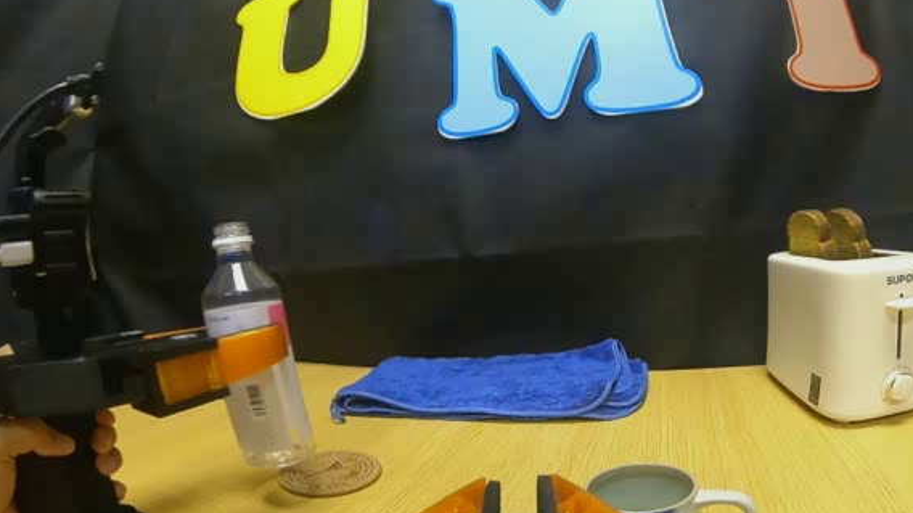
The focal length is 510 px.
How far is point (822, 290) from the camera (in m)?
0.41
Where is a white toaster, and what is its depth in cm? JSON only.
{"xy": [852, 333], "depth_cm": 36.7}
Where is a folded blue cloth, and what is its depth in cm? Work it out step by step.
Position in the image: (494, 386)
Opposite edges: (345, 386), (647, 379)
Span in pixels = √((647 - 345)² + (386 - 379)²) = 302 px
Real span ≈ 34.8 cm
Depth = focal length × real span / span in pixels = 510 × 34.8 / 302 = 58.8 cm
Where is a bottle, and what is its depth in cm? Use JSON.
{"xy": [270, 420], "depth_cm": 29.1}
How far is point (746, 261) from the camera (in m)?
0.60
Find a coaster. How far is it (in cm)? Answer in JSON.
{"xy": [328, 473], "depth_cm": 37.8}
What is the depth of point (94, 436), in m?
0.20
